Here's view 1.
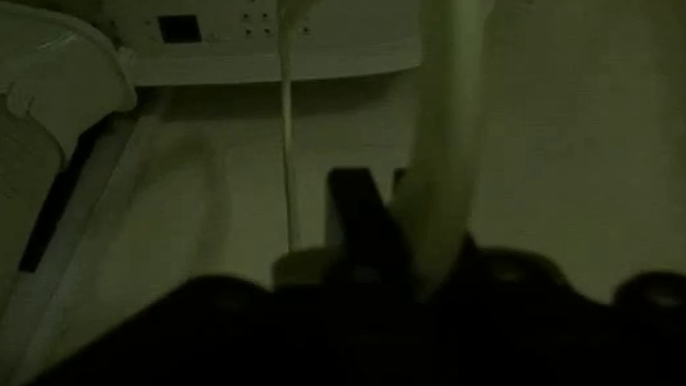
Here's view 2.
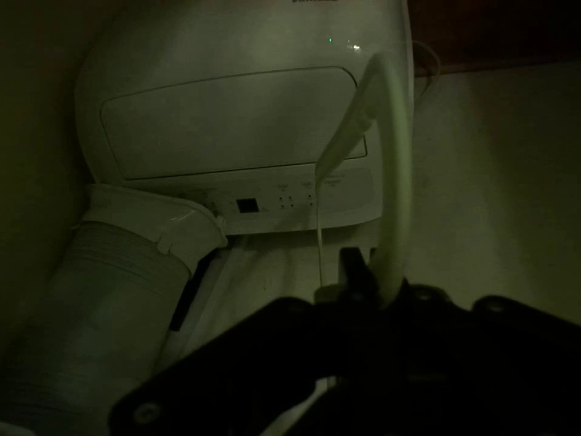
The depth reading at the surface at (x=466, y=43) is 99.5 centimetres.
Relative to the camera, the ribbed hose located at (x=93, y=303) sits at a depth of 49.3 centimetres.
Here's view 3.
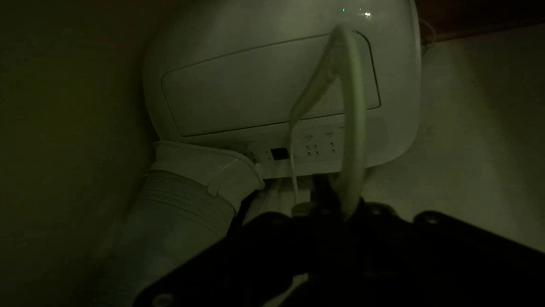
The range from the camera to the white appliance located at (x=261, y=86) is 47.2 centimetres.
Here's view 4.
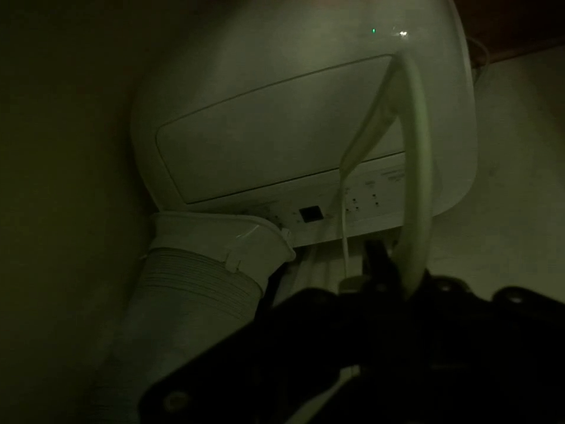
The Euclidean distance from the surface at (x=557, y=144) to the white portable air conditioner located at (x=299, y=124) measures 45.6 centimetres.
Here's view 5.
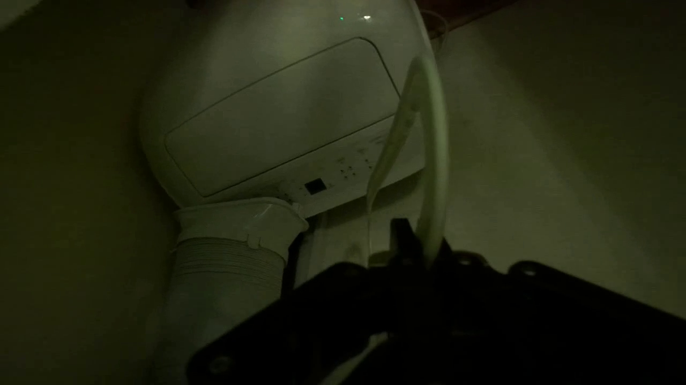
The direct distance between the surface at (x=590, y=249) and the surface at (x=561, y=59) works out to 41.6 centimetres.
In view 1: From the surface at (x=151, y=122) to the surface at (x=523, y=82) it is 29.0 centimetres.
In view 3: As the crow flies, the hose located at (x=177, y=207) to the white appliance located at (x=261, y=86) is 20.7 centimetres.
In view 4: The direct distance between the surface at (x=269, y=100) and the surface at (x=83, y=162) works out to 23.6 centimetres.
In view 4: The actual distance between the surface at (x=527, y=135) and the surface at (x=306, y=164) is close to 44.4 centimetres.
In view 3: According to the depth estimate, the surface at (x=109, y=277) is 45.5 centimetres from the camera.
